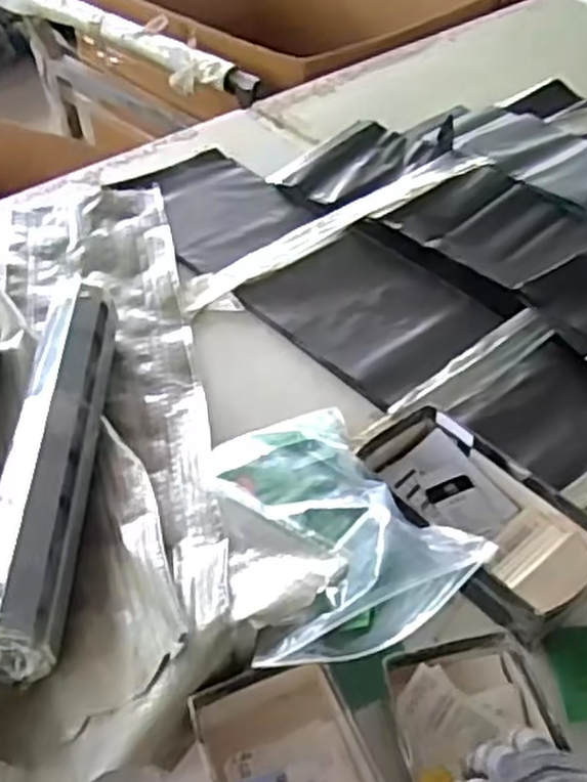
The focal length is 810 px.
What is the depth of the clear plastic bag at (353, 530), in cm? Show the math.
Edge pixels: (214, 451), (495, 550)
True size ≈ 25.5 cm
Size in the image = √((495 − 214)² + (550 − 451)²) = 298 px
Depth = focal length × true size ÷ size in the image = 810 × 25.5 ÷ 298 = 69.3 cm
